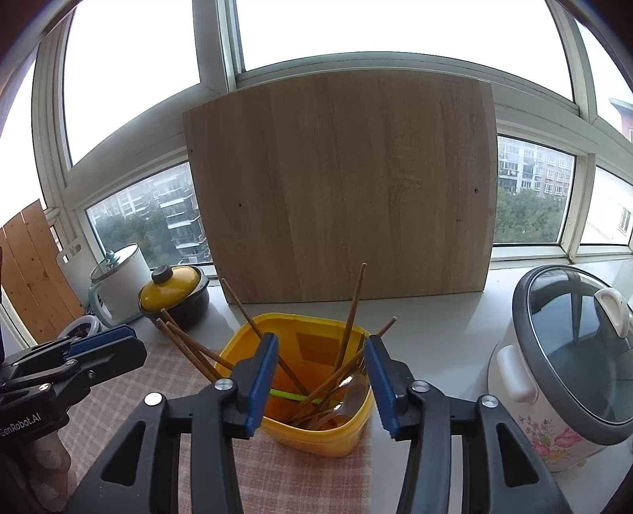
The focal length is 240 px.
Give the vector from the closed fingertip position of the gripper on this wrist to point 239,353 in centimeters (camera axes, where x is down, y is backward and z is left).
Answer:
(4.5, -10.3, 8.2)

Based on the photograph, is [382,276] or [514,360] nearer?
[514,360]

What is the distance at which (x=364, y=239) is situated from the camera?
40.6 centimetres

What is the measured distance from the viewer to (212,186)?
1.281 feet

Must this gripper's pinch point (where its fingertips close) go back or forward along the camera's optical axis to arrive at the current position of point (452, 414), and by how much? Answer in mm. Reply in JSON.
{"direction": "back", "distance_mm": 64}

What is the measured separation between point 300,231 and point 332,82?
260 mm

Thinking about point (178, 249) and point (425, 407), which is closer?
point (425, 407)

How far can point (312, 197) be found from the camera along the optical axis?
1.253ft

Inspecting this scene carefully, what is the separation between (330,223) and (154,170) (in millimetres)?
444

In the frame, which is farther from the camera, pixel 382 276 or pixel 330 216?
pixel 382 276

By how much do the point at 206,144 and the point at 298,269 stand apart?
0.29 m

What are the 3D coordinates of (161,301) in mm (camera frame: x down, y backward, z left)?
(54, -402, 307)

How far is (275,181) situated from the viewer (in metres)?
0.38

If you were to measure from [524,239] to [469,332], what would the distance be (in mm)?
386

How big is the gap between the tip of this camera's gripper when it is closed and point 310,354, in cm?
15.4

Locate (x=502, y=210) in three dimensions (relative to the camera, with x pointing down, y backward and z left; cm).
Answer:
(-15.6, -45.6, -45.3)

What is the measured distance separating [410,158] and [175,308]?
489 millimetres

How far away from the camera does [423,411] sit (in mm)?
65

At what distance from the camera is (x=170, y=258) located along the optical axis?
632 millimetres

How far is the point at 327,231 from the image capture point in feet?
1.34

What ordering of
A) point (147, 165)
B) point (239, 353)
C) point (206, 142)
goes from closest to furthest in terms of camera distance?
1. point (239, 353)
2. point (206, 142)
3. point (147, 165)

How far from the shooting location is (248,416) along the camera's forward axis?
0.07 m

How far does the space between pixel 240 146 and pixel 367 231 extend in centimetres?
26.0

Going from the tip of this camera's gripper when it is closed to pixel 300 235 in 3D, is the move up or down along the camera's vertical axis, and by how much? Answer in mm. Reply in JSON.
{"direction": "up", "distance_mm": 103}

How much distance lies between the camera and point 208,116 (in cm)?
32.5

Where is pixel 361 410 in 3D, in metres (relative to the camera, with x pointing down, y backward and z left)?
(0.098, -0.153, -0.031)

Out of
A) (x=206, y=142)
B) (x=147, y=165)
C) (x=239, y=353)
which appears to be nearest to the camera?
(x=239, y=353)
